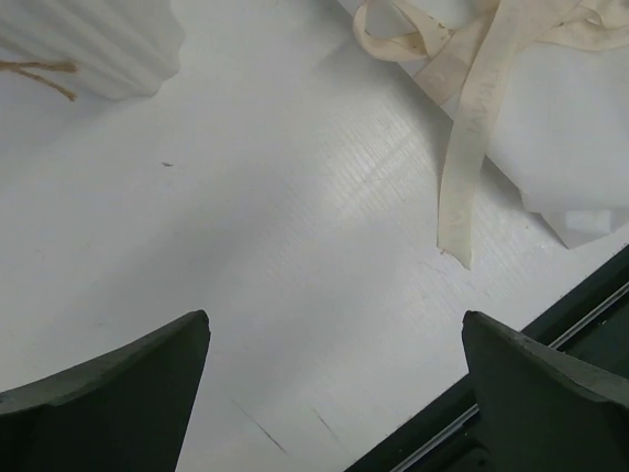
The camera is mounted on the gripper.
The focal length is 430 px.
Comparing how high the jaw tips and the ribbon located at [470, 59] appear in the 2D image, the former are lower.
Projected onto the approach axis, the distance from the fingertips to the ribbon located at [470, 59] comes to 177 mm.
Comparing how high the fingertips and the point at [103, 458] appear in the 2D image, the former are higher.
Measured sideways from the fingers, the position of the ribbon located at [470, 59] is 79 mm right.
